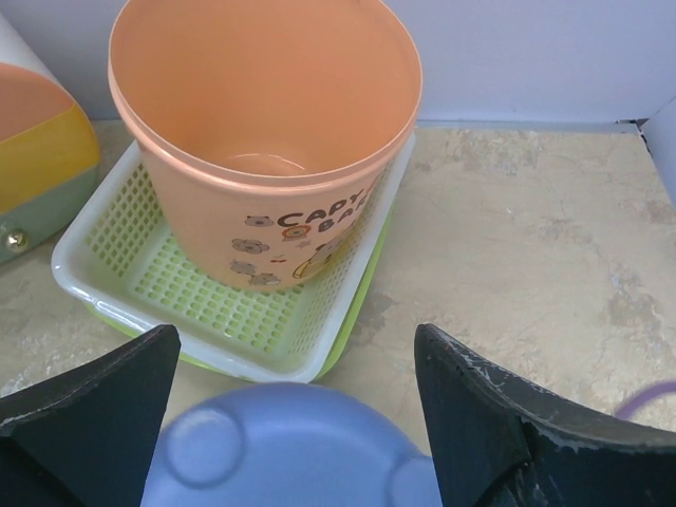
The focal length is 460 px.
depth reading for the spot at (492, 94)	679 mm
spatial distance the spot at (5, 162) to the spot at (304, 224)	262 mm
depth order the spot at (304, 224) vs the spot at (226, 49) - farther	the spot at (226, 49)
